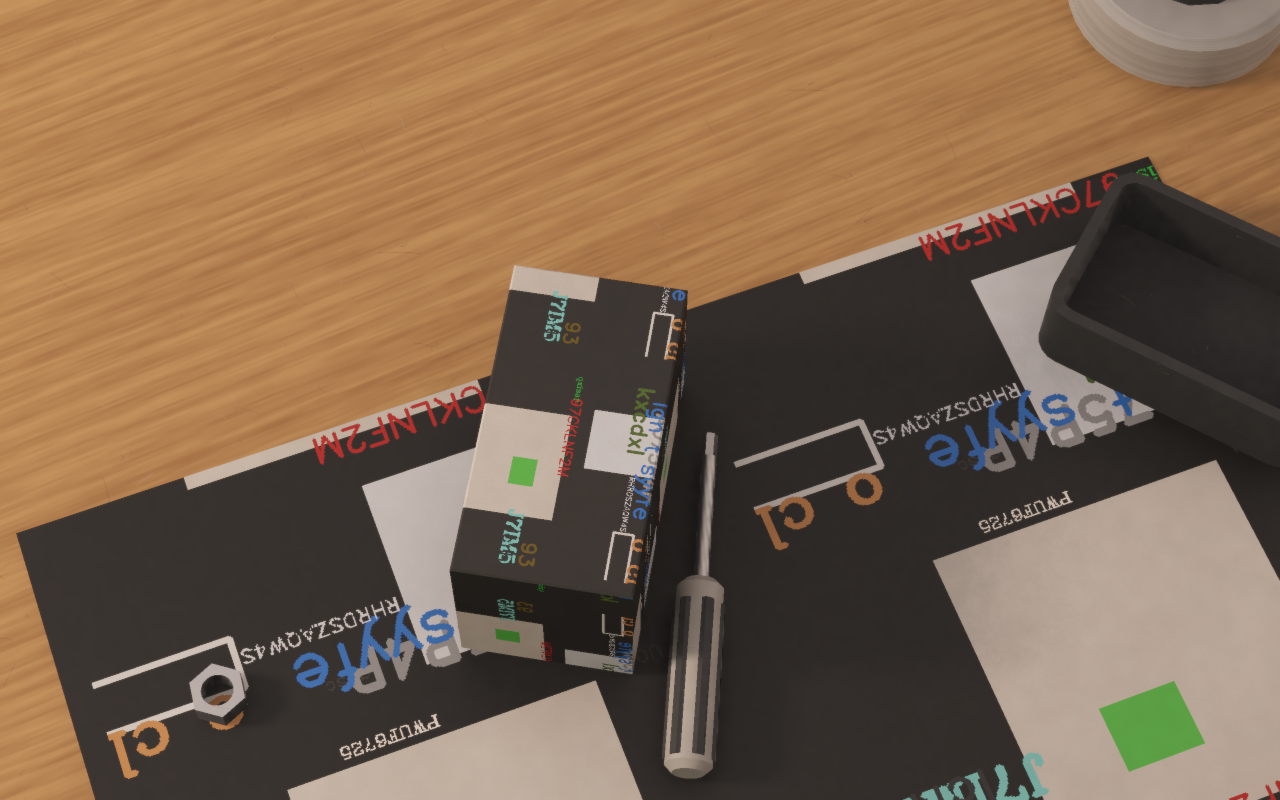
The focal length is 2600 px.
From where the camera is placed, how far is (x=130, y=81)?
3.674 feet

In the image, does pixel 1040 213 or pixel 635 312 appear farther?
pixel 1040 213

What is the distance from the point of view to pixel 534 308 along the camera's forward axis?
981 mm

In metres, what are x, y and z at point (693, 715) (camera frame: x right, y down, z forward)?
(0.020, 0.118, 0.972)

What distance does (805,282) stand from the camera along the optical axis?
107.7 cm

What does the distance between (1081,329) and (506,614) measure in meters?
0.26

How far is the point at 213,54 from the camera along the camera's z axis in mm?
1126

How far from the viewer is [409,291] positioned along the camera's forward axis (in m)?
1.07

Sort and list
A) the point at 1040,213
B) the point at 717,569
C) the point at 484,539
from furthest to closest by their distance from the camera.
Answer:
the point at 1040,213 > the point at 717,569 > the point at 484,539

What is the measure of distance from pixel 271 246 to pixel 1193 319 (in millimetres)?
382

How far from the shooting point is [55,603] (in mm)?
1012

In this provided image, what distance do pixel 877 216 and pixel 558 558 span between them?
243 millimetres

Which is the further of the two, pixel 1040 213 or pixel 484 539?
pixel 1040 213

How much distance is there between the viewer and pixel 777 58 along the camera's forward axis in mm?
1127

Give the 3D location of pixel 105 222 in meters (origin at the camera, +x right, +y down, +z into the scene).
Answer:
(-0.224, -0.074, 1.089)

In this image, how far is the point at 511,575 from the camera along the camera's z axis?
933mm

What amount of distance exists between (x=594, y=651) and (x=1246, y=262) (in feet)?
1.04
